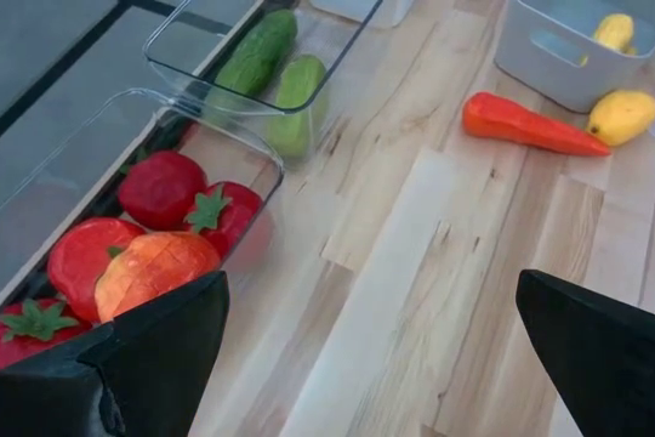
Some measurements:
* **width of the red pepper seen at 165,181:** 5.6 cm
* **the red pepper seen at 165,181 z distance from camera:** 31.3 cm
